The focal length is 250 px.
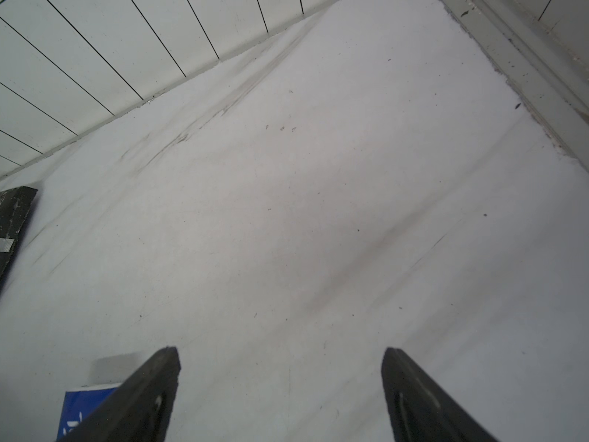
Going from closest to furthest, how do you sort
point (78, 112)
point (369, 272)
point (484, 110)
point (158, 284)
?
point (369, 272)
point (484, 110)
point (158, 284)
point (78, 112)

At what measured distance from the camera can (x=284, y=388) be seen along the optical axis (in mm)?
176

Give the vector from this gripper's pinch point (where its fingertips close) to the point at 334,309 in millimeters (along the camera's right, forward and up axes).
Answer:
(34, 91, -11)

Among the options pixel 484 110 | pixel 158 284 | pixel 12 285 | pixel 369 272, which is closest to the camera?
pixel 369 272

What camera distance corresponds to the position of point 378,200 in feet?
0.676

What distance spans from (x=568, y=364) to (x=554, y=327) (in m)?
0.018

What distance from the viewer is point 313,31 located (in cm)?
29.7

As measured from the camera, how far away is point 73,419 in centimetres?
17.6

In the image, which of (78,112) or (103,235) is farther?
(78,112)

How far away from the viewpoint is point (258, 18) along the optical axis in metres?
0.322

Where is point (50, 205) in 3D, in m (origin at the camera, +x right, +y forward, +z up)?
(-0.334, 0.318, 0.020)

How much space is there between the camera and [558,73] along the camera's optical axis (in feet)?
0.676

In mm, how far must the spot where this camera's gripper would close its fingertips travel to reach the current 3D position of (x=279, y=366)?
99

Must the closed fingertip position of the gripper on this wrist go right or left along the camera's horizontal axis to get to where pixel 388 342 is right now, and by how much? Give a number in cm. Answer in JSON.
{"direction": "right", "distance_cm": 6.9}

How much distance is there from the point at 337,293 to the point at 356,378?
2.07 inches

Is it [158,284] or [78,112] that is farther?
[78,112]

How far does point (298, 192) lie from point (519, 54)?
0.702 ft

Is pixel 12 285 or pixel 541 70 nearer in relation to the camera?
pixel 541 70

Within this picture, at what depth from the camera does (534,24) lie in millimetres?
227

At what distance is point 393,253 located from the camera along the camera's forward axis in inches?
7.47

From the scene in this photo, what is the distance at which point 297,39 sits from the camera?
300mm

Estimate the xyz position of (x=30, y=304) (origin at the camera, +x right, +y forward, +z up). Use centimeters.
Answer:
(-30.8, 26.8, -9.0)

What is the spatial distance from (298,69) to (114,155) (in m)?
0.261

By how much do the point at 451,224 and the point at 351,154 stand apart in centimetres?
9.4

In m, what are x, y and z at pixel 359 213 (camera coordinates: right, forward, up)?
(0.053, 0.207, 0.005)

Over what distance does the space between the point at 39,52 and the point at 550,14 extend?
558 mm

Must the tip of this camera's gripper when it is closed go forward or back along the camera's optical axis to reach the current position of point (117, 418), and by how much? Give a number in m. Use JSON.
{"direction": "back", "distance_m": 0.035}
